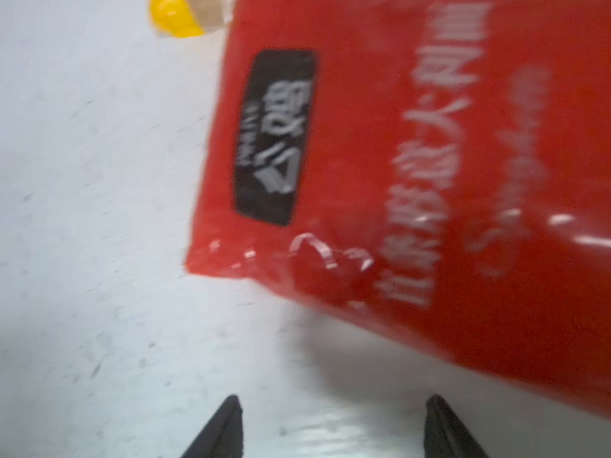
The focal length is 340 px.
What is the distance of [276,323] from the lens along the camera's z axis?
12.1 centimetres

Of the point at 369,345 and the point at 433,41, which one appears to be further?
the point at 369,345

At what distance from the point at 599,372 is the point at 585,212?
0.096 ft

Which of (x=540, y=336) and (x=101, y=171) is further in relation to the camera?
(x=101, y=171)

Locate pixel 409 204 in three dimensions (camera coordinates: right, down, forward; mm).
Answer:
(22, -5, 70)

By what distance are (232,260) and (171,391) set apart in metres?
0.082

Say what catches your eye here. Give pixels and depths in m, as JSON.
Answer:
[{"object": "red-ended pack", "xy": [455, 158], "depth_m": 0.065}]

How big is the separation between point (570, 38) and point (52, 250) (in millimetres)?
221

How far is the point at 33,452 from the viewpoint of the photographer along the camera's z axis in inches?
7.69

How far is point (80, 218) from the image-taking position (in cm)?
17.3

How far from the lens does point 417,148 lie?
68mm

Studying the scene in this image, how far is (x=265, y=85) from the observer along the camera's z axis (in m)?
0.085

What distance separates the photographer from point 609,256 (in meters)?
0.055

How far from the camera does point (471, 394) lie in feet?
0.300

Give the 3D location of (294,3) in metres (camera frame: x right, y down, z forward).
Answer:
(-0.002, -0.054, 0.085)

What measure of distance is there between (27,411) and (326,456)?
17.9 cm

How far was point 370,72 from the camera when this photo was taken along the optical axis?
2.87 inches

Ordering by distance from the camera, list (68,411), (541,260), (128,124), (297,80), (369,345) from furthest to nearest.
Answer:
(68,411) → (128,124) → (369,345) → (297,80) → (541,260)
